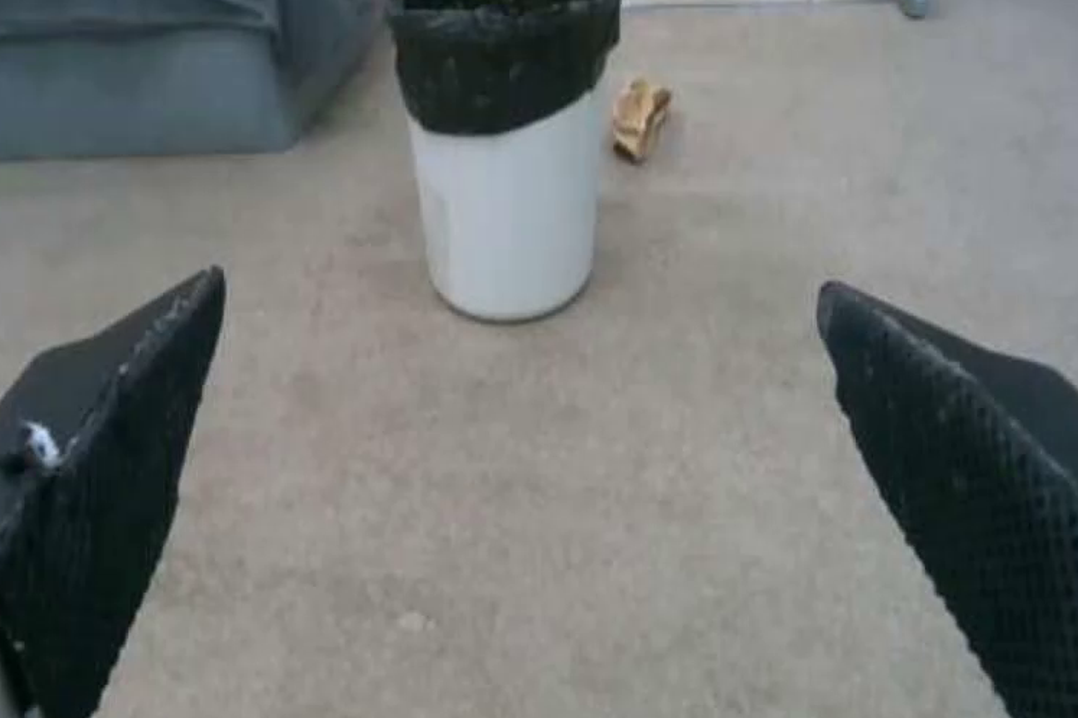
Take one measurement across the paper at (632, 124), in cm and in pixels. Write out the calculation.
True span ≈ 12.3 cm
Edges: (618, 155), (652, 85)
Apparent span = √((652 − 618)² + (155 − 85)²) = 78 px
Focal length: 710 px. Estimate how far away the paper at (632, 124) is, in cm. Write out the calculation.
Distance = focal length × true span / apparent span = 710 × 12.3 / 78 = 112.0 cm
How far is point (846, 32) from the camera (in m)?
1.413
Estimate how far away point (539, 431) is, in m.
0.663
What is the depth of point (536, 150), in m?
0.712
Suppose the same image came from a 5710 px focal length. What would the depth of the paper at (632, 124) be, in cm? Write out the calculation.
Distance = focal length × true span / apparent span = 5710 × 12.3 / 78 = 900.4 cm
